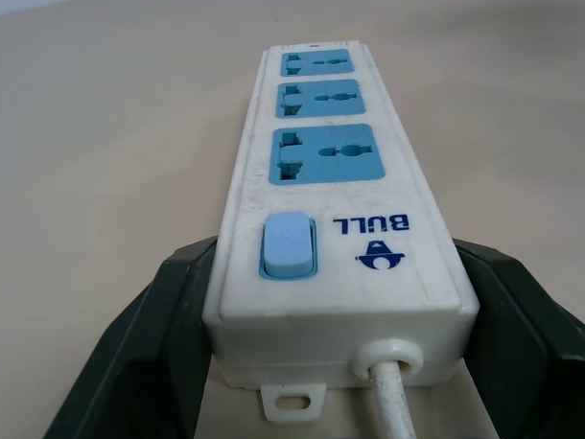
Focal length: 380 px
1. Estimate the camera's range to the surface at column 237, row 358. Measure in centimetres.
7.9 centimetres
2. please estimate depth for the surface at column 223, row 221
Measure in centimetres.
9.1 centimetres
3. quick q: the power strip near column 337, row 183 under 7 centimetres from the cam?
no
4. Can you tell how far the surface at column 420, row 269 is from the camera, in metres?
0.077 metres
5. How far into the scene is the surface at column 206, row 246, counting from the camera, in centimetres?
8.5 centimetres
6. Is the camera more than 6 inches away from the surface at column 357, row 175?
no
